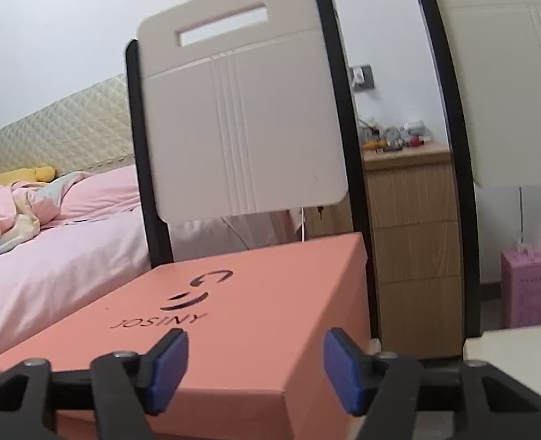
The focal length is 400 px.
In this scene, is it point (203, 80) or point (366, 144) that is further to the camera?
point (366, 144)

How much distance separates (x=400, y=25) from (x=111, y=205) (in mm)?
1087

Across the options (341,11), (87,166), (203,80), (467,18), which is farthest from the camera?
(87,166)

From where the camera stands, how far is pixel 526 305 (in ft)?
3.208

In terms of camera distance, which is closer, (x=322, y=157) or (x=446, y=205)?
(x=322, y=157)

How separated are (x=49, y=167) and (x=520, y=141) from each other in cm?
172.1

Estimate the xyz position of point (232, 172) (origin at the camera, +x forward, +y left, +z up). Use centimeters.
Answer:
(56.1, 5.2, 6.6)

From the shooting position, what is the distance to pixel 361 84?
130.2 centimetres

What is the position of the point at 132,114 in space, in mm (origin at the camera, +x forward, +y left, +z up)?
(601, 216, 168)

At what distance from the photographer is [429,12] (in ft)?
1.431

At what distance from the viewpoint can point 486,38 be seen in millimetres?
419

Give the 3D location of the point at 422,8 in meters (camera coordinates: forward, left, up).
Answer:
(0.443, -0.195, 0.271)

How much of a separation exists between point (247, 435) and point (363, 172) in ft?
1.219

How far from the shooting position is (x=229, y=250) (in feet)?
2.782

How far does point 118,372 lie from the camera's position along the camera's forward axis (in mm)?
84

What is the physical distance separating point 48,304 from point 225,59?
1.323 ft

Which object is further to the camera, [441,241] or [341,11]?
[341,11]

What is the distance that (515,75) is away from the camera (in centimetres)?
41.3

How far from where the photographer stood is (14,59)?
5.653 ft

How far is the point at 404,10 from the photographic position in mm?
1200

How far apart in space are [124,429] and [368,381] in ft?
0.193

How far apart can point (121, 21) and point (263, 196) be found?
4.606ft

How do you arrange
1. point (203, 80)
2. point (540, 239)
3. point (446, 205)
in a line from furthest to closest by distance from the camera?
point (540, 239), point (446, 205), point (203, 80)
